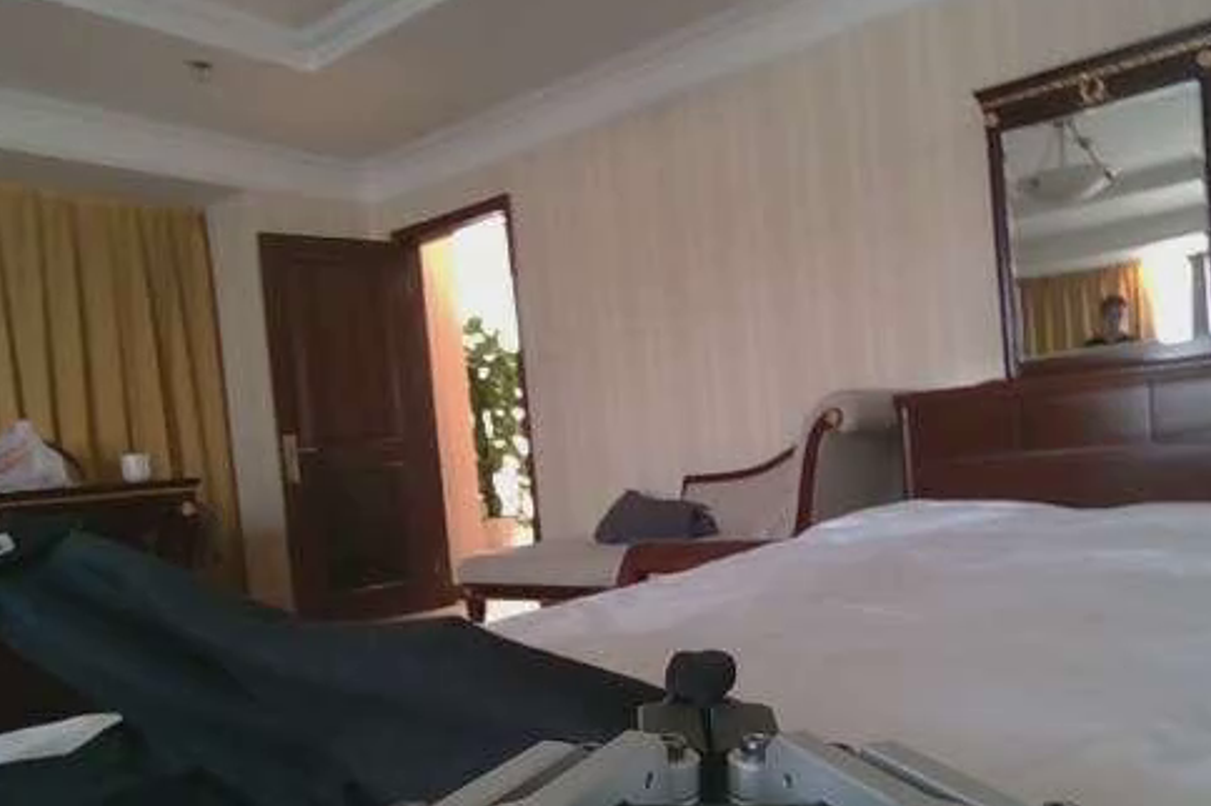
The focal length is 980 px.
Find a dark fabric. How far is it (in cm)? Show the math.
Pixel: (639, 519)
Endpoints: (602, 519), (709, 511)
Apparent span = sqrt((709 - 602)**2 + (519 - 511)**2) = 107 px
Physical span ~ 45.4 cm
Depth = focal length * physical span / apparent span = 980 * 45.4 / 107 = 415.8 cm
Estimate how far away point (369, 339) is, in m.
5.185
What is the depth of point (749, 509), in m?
3.928
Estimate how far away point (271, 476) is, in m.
4.926
